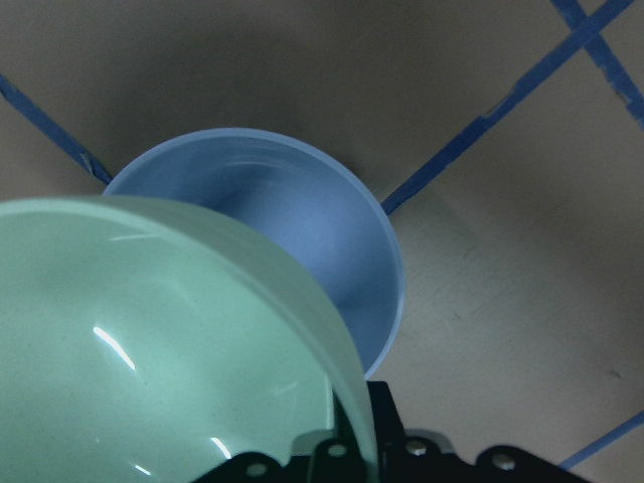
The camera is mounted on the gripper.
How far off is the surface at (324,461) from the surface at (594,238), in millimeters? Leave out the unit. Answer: 240
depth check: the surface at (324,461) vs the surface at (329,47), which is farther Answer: surface at (329,47)
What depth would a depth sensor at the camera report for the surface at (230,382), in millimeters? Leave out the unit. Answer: 192
